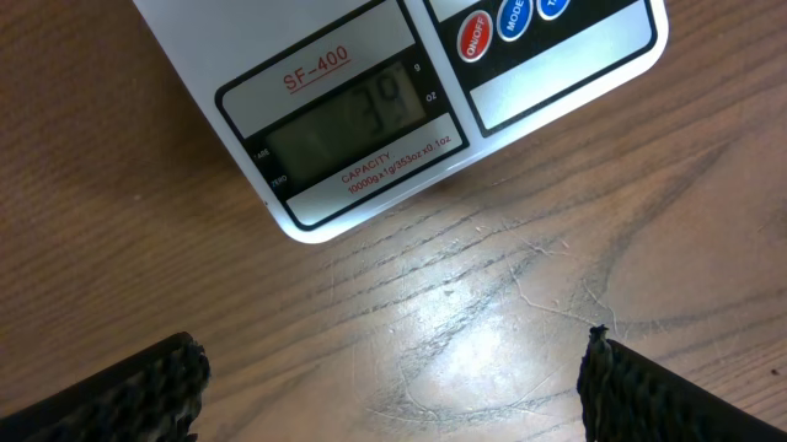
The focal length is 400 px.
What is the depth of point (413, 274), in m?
0.168
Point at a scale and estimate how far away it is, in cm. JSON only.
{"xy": [362, 93], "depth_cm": 13.2}
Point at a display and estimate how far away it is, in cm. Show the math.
Location: (328, 136)
Edge pixels: (281, 163), (414, 90)
Apparent size = √((414 − 281)² + (163 − 90)²) = 152 px
True size ≈ 5.2 cm
Distance = focal length × true size ÷ apparent size = 400 × 5.2 ÷ 152 = 13.7 cm
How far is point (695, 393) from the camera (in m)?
0.068
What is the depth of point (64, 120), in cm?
14.9
